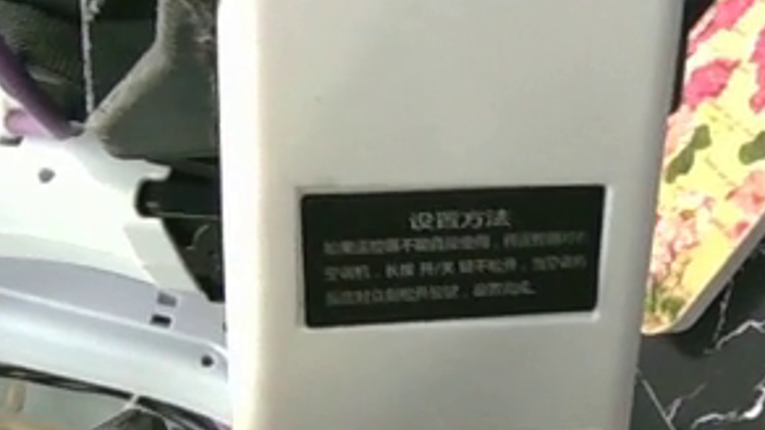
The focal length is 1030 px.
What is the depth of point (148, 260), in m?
0.341
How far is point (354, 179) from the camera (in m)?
0.111
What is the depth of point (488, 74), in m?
0.111
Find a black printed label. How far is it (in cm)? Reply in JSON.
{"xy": [499, 250], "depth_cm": 11.5}
